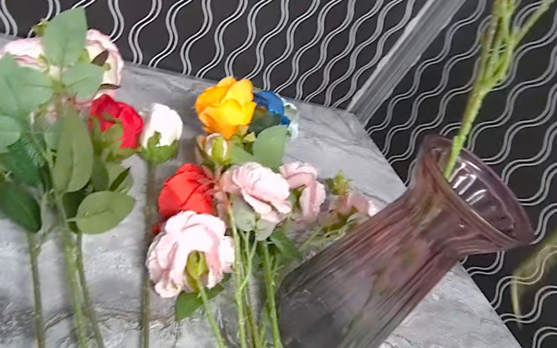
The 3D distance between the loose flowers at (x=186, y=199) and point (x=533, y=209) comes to 556 millimeters.
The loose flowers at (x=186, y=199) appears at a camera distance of 400 millimeters.
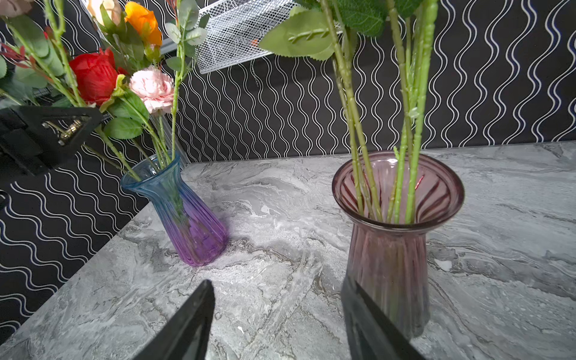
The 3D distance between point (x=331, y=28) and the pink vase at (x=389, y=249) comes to 172 millimeters.
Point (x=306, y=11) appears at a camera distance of 140 millimeters.
